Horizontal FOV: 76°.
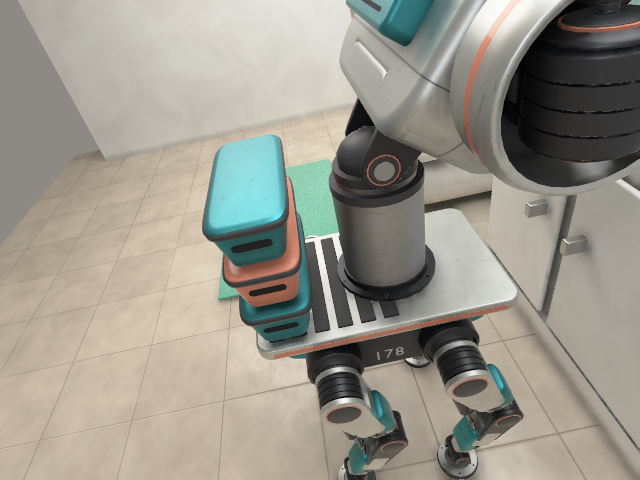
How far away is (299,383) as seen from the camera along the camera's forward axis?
4.261ft

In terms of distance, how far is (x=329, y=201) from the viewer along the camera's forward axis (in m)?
2.062

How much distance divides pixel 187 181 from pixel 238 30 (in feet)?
3.416

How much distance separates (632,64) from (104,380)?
1.640m

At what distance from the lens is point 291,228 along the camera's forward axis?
0.687 meters

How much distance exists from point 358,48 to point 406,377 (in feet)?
3.159

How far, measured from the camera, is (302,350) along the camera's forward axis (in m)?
0.724

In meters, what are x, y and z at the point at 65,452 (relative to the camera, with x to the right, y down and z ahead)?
(-0.779, 0.651, 1.256)

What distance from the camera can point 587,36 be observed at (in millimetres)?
299

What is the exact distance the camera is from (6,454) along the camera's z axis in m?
1.287

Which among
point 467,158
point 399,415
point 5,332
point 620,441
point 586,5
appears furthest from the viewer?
point 5,332

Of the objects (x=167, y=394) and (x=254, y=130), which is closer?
(x=167, y=394)

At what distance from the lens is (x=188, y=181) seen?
256.3 cm

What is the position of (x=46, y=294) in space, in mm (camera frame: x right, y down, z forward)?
(-1270, 253, 1905)

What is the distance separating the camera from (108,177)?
9.292ft

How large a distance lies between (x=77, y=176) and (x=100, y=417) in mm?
2173

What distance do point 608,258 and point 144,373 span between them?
55.95 inches

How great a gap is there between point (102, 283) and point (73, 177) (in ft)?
4.760

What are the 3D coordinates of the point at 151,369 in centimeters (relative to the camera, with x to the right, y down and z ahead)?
(-59.5, 45.7, 144.9)

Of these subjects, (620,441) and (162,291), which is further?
(162,291)

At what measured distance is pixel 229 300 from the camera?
5.426ft

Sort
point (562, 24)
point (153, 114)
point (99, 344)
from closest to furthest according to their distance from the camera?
point (562, 24) < point (99, 344) < point (153, 114)

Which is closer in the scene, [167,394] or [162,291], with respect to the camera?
[167,394]
